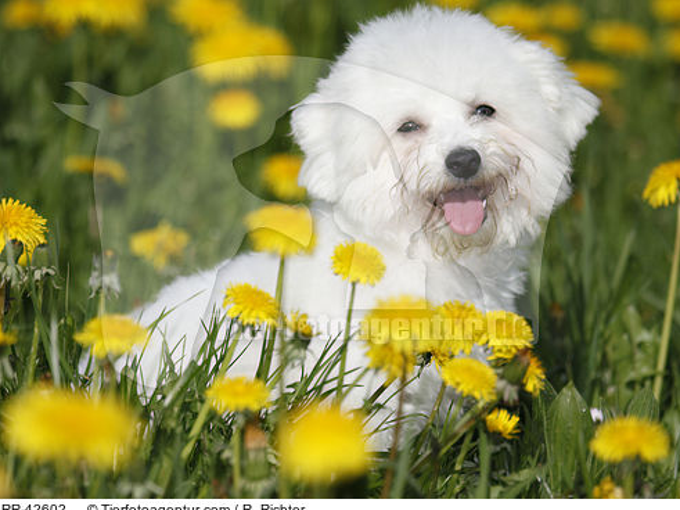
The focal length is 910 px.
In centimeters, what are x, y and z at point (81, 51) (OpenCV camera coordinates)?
(-119, -93, 415)

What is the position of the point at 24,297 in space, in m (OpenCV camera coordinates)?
(-0.83, 0.11, 2.36)

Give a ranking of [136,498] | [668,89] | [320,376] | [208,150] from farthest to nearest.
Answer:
[668,89] > [208,150] > [320,376] > [136,498]

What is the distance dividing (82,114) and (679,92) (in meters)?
3.91

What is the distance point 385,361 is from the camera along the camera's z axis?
172cm

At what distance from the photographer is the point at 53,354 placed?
187 cm

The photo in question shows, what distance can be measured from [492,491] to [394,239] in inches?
26.5

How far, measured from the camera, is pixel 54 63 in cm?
453

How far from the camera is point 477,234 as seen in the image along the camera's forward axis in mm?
2313

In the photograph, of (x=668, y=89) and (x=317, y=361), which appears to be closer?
(x=317, y=361)

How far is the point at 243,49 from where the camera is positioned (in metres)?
3.70

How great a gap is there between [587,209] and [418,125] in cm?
110

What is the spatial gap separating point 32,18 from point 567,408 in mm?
3549

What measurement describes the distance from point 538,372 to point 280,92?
1.88 metres

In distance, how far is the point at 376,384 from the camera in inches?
87.3

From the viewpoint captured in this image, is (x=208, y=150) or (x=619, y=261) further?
(x=208, y=150)

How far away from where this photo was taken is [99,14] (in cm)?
405

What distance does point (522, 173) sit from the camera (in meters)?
2.30

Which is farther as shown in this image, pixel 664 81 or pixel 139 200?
pixel 664 81

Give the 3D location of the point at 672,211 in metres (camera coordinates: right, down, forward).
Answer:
(1.44, -0.19, 3.99)

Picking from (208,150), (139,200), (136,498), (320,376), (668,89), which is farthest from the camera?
(668,89)

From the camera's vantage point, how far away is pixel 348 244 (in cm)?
195

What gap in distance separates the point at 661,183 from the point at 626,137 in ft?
8.32
